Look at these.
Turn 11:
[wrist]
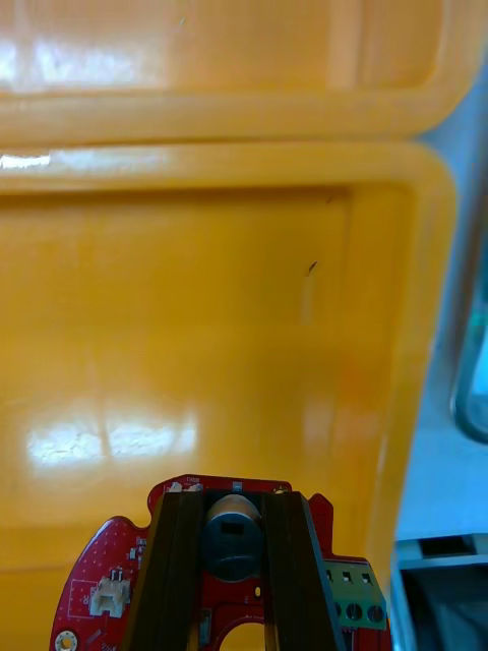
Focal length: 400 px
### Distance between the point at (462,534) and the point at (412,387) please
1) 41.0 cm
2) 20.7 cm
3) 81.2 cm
2) 20.7 cm

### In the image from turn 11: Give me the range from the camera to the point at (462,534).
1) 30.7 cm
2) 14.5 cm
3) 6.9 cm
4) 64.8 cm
1) 30.7 cm

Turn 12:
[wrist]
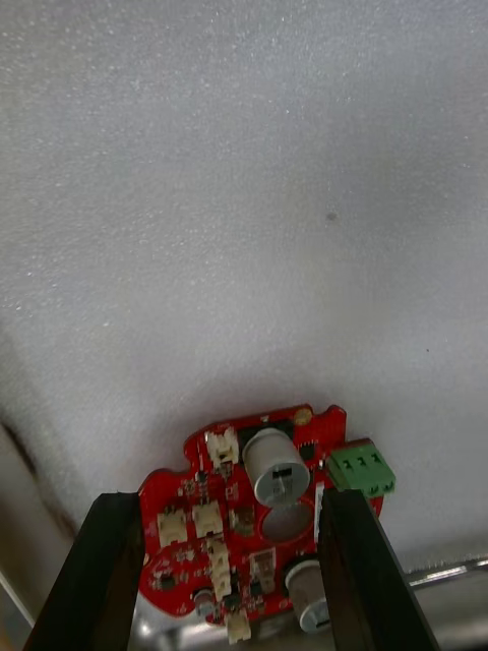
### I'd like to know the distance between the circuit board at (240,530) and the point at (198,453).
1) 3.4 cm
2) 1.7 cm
1) 3.4 cm

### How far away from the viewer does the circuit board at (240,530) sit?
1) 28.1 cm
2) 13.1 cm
2) 13.1 cm

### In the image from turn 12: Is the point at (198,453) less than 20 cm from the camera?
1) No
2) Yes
2) Yes

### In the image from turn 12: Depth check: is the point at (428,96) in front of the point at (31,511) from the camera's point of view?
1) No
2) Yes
2) Yes

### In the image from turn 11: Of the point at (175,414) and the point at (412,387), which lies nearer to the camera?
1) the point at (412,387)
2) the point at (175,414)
1) the point at (412,387)

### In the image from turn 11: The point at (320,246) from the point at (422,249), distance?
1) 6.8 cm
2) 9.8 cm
1) 6.8 cm

